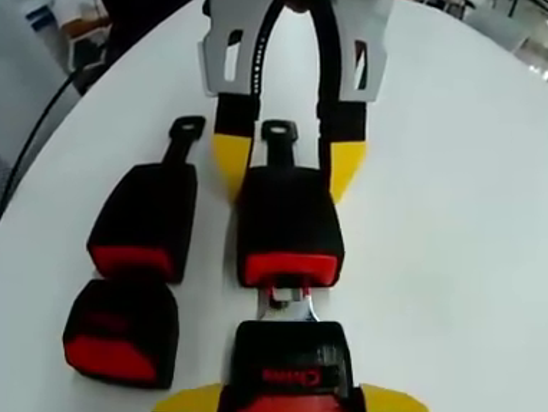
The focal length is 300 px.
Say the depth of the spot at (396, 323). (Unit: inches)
6 in
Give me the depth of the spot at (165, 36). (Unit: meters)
0.44 m
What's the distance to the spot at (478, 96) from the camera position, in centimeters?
38 cm
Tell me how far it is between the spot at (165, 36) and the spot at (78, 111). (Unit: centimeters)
25 cm
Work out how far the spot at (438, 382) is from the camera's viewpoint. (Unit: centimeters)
12 cm
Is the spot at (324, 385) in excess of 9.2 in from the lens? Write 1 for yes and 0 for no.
0
